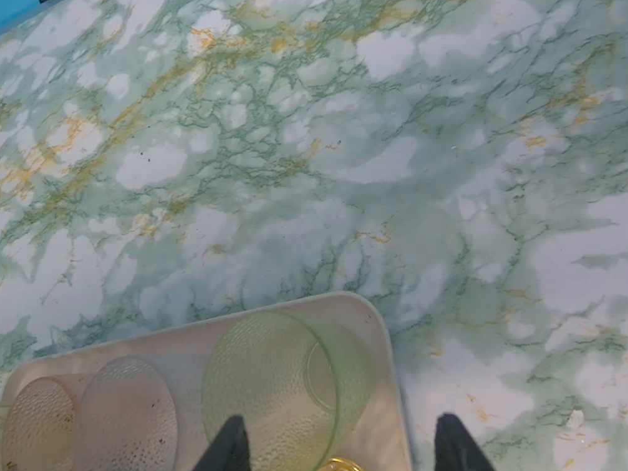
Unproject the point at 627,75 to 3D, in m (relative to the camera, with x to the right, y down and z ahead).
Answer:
(0.200, -0.096, 0.248)

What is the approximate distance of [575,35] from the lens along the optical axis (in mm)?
264

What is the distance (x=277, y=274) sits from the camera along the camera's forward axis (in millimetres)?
334

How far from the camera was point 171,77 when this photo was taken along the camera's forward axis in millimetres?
417

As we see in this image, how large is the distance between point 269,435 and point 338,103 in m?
0.230

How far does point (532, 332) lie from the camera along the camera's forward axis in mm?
254

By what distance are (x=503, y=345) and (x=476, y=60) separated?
0.185 m

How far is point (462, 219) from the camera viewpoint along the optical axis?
11.02 inches

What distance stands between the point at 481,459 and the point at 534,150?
23.7 cm

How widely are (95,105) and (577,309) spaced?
0.479 meters

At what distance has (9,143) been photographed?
51.2cm

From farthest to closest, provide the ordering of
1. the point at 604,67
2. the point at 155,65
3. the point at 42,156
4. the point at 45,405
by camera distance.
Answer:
the point at 42,156 → the point at 155,65 → the point at 45,405 → the point at 604,67

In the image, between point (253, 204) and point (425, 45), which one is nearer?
point (425, 45)

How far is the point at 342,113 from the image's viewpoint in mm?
330

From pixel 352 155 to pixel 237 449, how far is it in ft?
0.852

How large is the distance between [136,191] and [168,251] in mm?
74

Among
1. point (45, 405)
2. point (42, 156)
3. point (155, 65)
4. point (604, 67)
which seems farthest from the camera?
point (42, 156)

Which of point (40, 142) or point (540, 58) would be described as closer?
point (540, 58)

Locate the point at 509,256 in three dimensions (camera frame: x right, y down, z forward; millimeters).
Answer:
(127, 12, 265)

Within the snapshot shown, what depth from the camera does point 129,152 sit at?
426 mm

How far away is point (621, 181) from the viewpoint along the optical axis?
0.243 meters

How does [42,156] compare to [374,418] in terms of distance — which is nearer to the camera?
[374,418]

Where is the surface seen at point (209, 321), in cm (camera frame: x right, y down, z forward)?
(-8.0, 6.2, 34.3)
